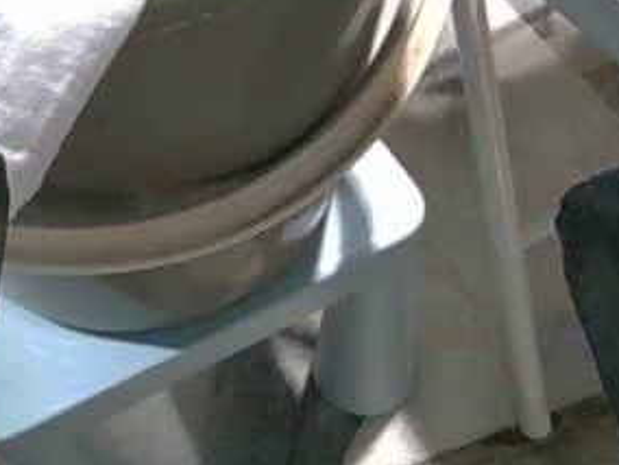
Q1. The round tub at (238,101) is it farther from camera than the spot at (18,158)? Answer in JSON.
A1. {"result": true}

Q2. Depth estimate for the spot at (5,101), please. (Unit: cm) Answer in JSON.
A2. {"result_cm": 19.2}

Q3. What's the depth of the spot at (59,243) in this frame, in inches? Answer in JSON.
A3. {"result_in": 11.6}

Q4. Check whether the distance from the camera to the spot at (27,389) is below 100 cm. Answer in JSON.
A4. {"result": true}

